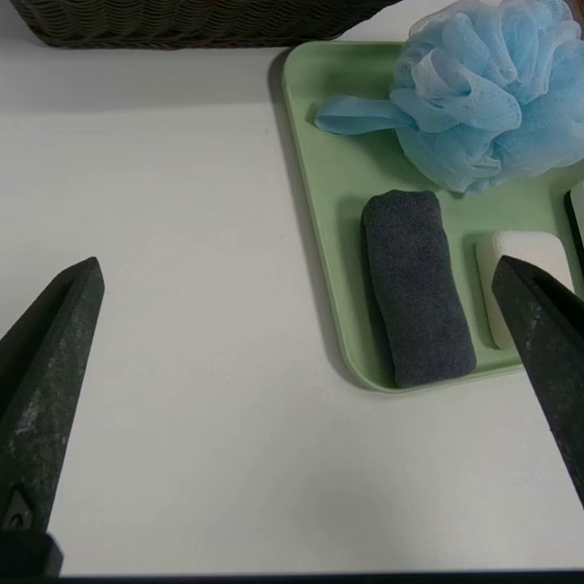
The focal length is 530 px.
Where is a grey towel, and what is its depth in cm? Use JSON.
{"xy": [405, 238], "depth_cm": 33.6}
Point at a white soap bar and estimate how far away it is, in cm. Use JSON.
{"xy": [531, 246], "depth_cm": 37.4}
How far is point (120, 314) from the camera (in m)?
0.325
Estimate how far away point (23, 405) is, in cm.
8.0
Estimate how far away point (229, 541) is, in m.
0.305
